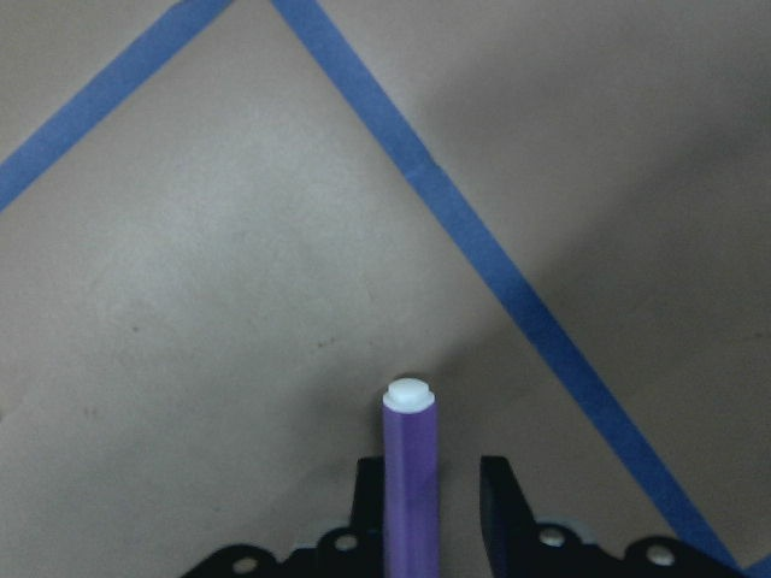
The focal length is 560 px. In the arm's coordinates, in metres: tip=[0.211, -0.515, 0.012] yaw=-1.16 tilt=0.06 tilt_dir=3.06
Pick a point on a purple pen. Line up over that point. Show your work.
Purple pen: at (411, 541)
Where the gripper would land: (431, 484)
Gap right in the image ~ -0.006 m
Gap up in the image ~ -0.018 m
Image right, in the arm's axes = (cos(yaw), sin(yaw)) = (cos(-1.16), sin(-1.16)) = (0.399, -0.917)
Image up, in the arm's axes = (-sin(yaw), cos(yaw)) = (0.917, 0.399)
Move = gap right * image right + gap up * image up = -0.006 * (0.399, -0.917) + (-0.018) * (0.917, 0.399) = (-0.019, -0.002) m
Target = tip + move = (0.211, -0.515) + (-0.019, -0.002) = (0.192, -0.517) m
Length of the move = sqrt((-0.019)**2 + (-0.002)**2) = 0.019 m
Lined up already (within 0.02 m)? 0.019 < 0.02, so yes
